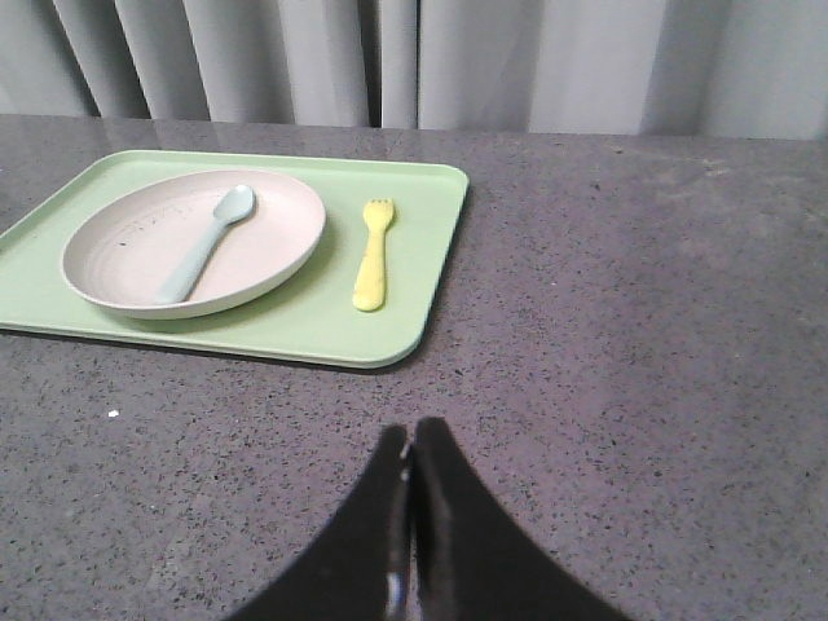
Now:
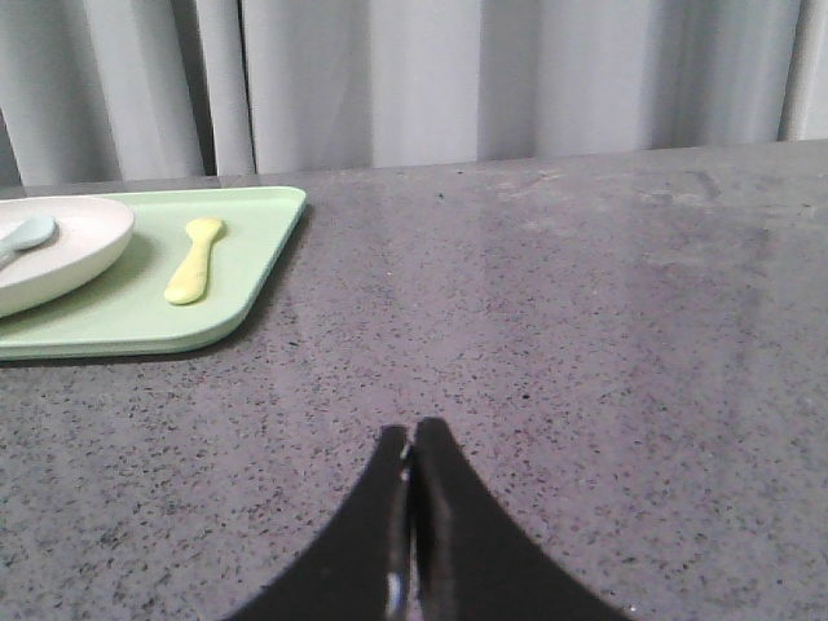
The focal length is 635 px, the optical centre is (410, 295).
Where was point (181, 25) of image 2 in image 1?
out of view
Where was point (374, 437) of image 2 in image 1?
[526, 493]
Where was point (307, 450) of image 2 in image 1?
hidden
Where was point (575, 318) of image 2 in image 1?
[713, 386]
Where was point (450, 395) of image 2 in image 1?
[592, 459]
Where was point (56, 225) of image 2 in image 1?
[254, 198]
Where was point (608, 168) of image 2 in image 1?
[779, 166]
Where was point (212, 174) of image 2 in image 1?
[377, 124]
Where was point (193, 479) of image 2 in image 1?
hidden
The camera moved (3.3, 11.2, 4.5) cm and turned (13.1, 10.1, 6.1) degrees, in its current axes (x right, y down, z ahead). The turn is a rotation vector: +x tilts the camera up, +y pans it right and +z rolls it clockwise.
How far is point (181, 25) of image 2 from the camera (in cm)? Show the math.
Same point in image 1: out of view, so can't triangulate
Depth by eye ≈ 62.7 cm
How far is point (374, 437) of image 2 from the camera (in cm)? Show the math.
Same point in image 1: (526, 493)
Lens distortion: small
Corrected for the turn = (526, 493) rotated by (-13.1, -10.1, -6.1) degrees = (449, 652)
Shift in y = 652 - 437 = 215 px
Pixels from centre = 652 - 295 = 357 px
Depth = (focal length × move down - pixels from centre × move ahead) / shift = (635 × 11.2 - 357 × 4.5) / 215 = (7112 - 1606.5) / 215 = 5505.5 / 215 = 25.6 cm
